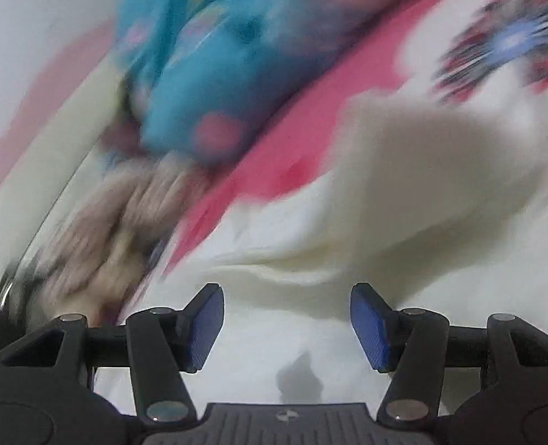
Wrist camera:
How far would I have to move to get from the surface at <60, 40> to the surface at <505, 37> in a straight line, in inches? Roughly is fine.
Somewhere around 65 in.
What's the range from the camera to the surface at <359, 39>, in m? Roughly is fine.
Roughly 0.40 m from the viewpoint.
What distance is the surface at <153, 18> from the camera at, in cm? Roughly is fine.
Looks like 68 cm.
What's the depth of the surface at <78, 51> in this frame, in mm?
About 1393 mm.
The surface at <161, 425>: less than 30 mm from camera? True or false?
False.
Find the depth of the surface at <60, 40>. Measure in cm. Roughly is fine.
136 cm.
